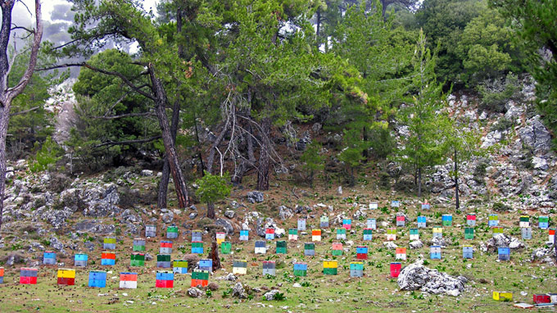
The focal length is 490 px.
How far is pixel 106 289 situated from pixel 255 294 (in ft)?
15.7

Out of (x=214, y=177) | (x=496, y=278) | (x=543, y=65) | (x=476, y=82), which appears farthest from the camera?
(x=476, y=82)

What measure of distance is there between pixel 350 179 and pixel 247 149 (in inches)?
310

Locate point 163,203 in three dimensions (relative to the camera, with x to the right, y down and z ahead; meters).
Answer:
(-6.26, 2.56, 26.48)

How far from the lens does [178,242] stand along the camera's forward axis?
75.8ft

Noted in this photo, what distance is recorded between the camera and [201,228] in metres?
24.4

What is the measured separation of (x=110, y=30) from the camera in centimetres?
2444

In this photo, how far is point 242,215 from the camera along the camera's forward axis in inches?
1034

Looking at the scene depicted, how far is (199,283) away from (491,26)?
3625cm

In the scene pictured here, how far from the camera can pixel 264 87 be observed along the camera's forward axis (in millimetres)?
27125

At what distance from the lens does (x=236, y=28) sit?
28703 mm

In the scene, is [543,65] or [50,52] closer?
[543,65]

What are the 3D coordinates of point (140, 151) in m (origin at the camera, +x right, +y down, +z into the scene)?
(-9.99, -0.33, 35.25)

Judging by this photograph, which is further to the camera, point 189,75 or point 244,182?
point 244,182

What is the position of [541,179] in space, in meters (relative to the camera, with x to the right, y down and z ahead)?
(15.81, 1.41, 29.33)

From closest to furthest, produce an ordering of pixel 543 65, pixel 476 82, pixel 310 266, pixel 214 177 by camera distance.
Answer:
1. pixel 543 65
2. pixel 310 266
3. pixel 214 177
4. pixel 476 82

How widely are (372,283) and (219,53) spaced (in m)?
16.9

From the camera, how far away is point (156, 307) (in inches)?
512

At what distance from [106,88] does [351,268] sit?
68.4ft

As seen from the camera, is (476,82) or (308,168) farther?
(476,82)

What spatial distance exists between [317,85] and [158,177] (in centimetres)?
1217

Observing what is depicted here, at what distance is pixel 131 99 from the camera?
32.0 m

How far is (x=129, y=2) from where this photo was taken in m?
23.8
